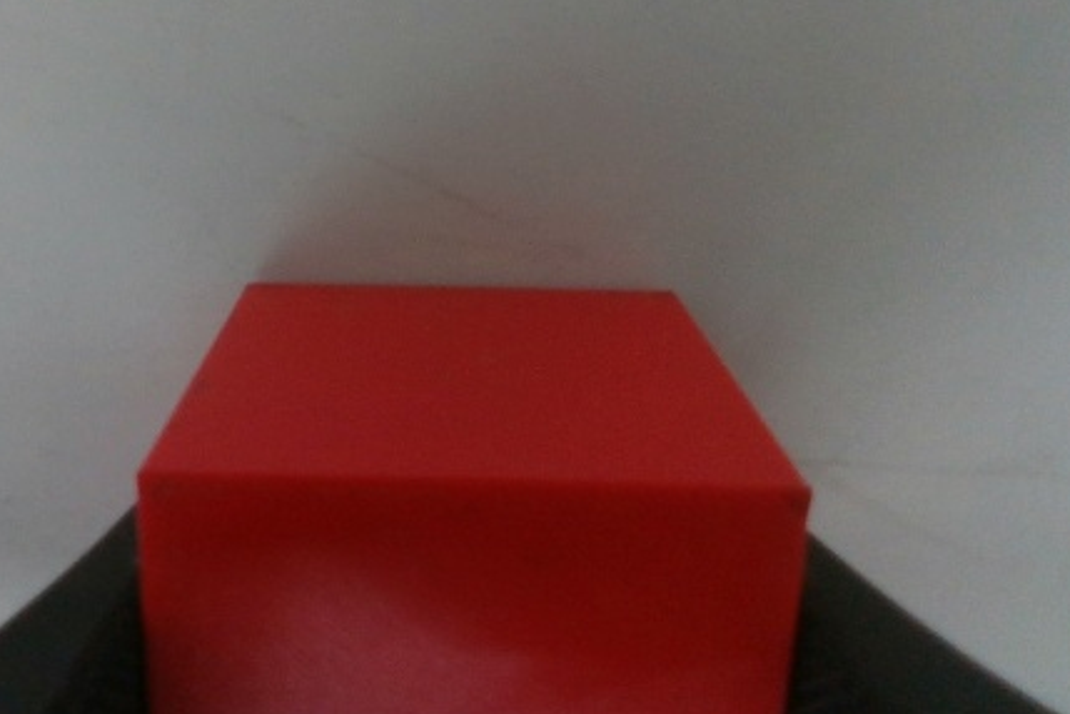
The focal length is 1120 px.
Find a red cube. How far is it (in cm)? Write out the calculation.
Position in the image: (470, 475)
Opposite edges: (138, 503), (809, 503)
Apparent span = 809 − 138 = 671 px
Real span ≈ 5.2 cm
Distance from the camera = focal length × real span / apparent span = 1120 × 5.2 / 671 = 8.7 cm
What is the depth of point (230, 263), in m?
0.131
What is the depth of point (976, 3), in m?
0.125
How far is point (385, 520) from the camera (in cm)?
8.8
